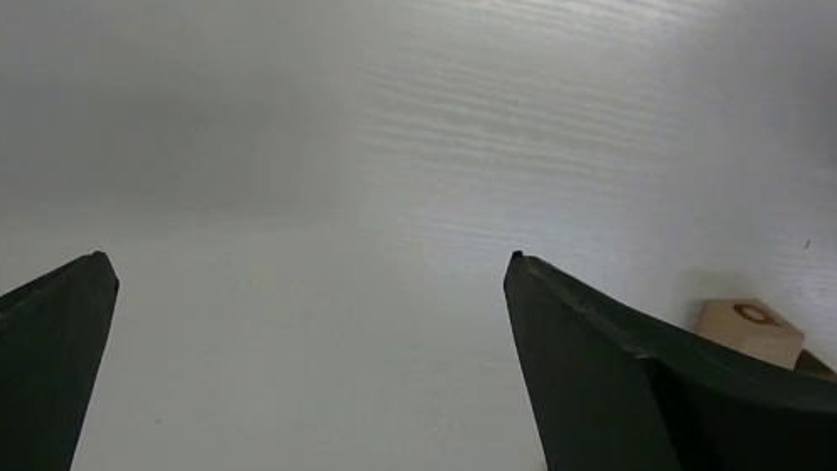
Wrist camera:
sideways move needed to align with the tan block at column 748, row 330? right: 19.0cm
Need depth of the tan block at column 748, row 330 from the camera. 29.0cm
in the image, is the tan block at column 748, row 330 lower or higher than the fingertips lower
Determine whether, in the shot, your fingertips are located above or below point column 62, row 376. above
